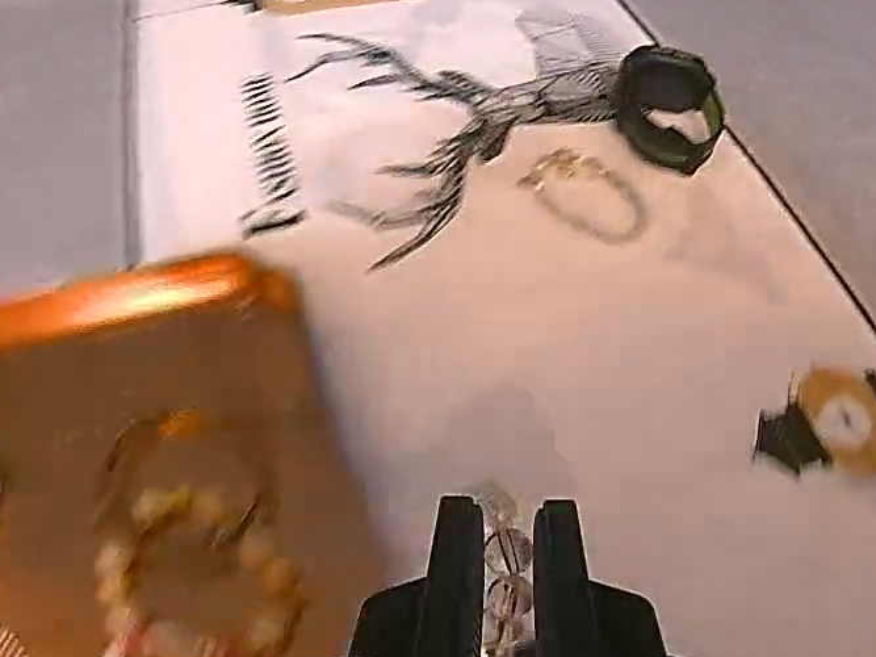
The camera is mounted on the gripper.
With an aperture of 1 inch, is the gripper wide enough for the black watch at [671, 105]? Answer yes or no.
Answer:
No.
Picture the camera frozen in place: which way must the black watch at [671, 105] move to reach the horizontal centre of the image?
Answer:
left
